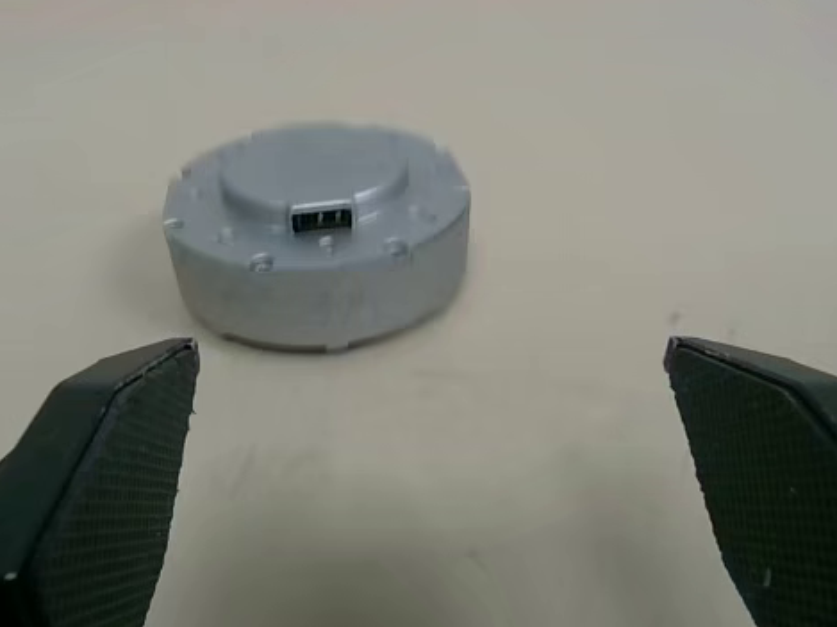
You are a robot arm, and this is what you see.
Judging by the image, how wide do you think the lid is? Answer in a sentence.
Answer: My estimate is 0.079 m.
